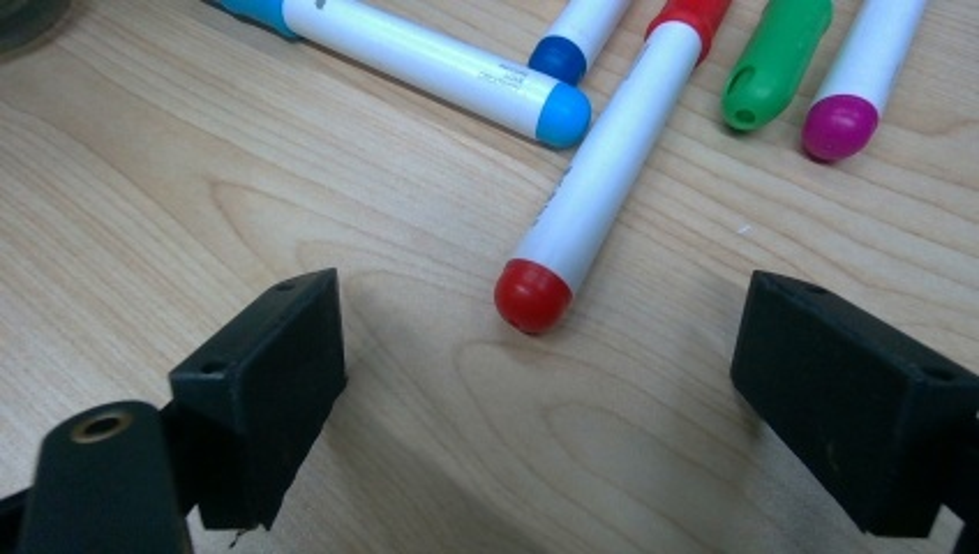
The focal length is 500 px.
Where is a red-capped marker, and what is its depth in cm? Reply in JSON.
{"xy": [601, 174], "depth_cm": 10.9}
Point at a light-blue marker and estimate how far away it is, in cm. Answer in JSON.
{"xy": [428, 63], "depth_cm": 12.7}
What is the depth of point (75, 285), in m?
0.11
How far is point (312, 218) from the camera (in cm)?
12.0
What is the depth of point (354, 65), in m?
0.14
